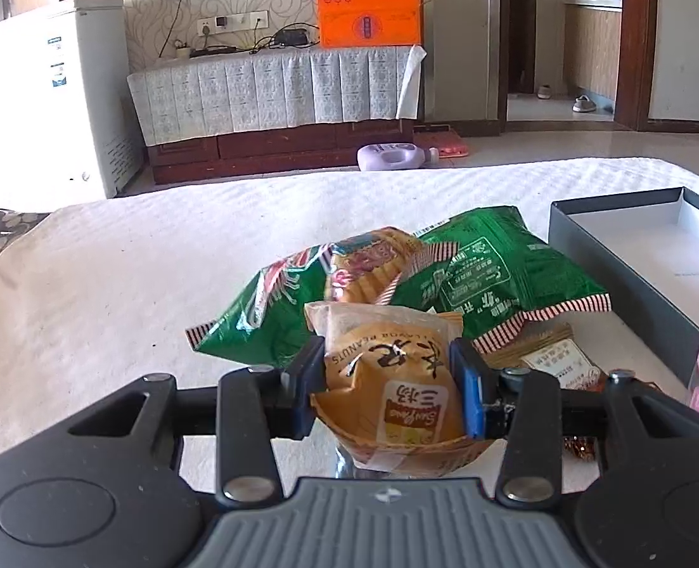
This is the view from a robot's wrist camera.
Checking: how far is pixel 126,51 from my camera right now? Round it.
6 ft

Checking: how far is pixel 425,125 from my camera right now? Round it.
7 ft

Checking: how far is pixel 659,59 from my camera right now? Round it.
7 ft

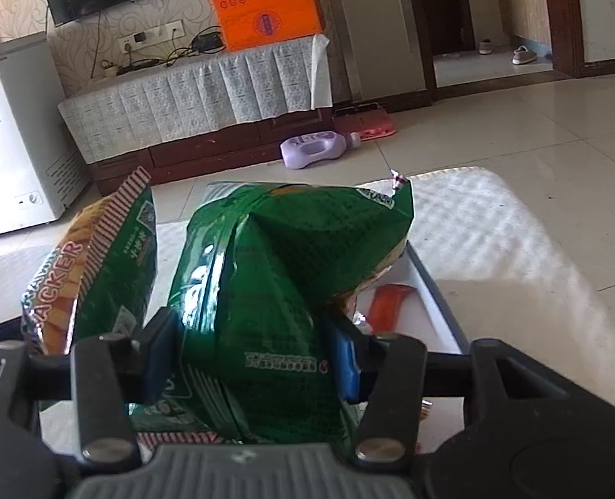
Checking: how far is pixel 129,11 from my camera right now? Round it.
6 ft

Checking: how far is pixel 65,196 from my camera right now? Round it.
6 ft

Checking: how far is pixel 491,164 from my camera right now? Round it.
5 ft

